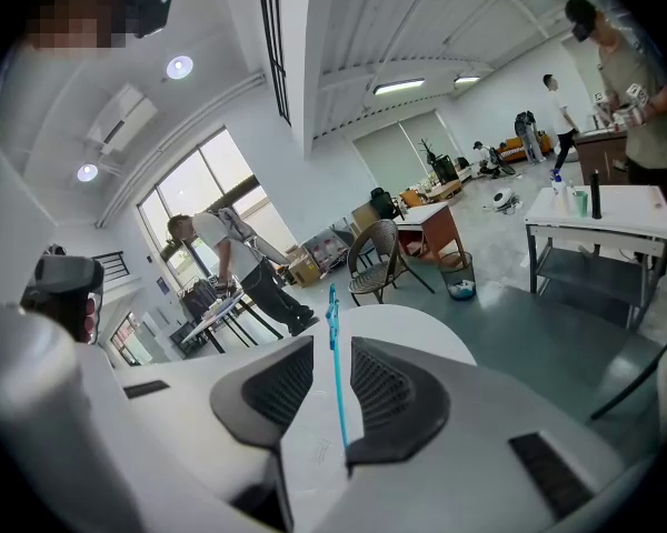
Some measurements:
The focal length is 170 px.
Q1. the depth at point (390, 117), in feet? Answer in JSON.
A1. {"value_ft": 11.2}

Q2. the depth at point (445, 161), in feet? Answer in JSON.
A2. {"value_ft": 11.4}

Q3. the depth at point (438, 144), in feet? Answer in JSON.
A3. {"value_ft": 12.4}

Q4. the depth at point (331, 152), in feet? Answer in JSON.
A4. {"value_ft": 11.5}

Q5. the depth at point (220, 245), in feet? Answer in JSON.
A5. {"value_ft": 4.2}

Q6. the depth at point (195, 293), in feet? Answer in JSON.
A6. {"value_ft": 11.4}

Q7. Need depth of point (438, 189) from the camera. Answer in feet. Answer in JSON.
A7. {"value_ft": 11.8}

